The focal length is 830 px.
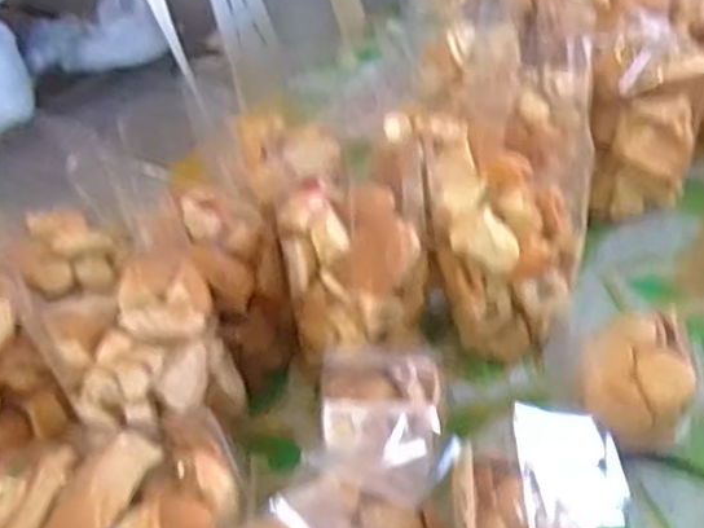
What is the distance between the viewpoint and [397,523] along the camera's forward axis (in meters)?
0.489

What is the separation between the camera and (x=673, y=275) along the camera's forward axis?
71.2cm

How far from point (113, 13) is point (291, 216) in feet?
6.420

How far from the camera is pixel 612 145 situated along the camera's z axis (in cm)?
72.9

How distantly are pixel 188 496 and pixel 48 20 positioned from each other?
191.5 centimetres

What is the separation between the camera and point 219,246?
1.983 feet

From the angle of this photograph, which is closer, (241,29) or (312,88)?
(312,88)

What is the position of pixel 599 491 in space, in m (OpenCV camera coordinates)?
(0.151, 0.139, 0.488)

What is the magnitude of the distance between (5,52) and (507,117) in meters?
1.686

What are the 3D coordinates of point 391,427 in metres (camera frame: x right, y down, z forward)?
(0.026, 0.108, 0.545)

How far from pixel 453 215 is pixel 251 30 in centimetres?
90.1

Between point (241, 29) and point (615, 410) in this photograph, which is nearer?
point (615, 410)

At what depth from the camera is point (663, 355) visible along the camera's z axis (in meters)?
0.537

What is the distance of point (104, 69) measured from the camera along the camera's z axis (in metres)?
2.431

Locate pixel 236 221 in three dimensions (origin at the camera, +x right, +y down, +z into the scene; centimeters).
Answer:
(-8.4, -3.1, 62.2)

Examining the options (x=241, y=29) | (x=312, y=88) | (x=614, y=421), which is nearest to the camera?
(x=614, y=421)

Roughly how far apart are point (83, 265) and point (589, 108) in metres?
0.439

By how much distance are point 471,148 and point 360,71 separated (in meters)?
0.452

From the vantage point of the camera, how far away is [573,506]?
48.3cm

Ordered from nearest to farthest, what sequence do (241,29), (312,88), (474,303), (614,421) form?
(614,421)
(474,303)
(312,88)
(241,29)

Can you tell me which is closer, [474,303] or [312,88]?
[474,303]

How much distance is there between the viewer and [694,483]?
0.546 m

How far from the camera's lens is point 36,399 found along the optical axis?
1.970 ft
